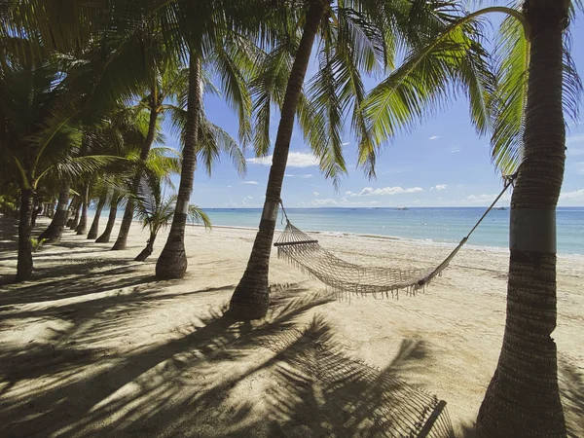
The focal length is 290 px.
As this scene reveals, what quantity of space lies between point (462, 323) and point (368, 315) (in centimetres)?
105

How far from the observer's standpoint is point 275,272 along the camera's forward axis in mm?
5527

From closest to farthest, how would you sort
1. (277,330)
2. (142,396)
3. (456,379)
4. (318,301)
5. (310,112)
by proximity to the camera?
(142,396) < (456,379) < (277,330) < (318,301) < (310,112)

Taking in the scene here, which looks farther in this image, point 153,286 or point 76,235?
point 76,235

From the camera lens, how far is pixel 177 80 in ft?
22.2

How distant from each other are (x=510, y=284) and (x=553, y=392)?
50 cm

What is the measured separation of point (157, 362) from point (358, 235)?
16.8m

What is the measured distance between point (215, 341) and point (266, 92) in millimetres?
3342

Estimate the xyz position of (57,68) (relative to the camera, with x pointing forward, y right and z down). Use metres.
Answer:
(4.08, -3.28, -2.11)

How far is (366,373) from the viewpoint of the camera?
2.14m

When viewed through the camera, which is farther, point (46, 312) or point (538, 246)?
point (46, 312)

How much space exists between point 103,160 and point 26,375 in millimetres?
4264

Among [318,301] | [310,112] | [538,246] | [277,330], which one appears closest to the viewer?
[538,246]

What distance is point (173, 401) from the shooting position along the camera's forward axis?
5.37 ft

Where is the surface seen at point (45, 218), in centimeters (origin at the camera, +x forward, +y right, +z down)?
(2341, -1984, -4)

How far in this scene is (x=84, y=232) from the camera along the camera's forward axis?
1240cm

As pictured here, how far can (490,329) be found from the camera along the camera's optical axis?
314cm

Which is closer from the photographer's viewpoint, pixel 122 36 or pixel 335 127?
pixel 122 36

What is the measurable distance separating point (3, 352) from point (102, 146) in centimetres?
586

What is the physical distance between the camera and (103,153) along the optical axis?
6.87m

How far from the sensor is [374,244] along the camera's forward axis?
12.6 m

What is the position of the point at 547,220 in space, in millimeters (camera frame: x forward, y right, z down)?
(1371, 1203, 7)

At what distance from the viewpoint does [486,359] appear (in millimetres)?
2451
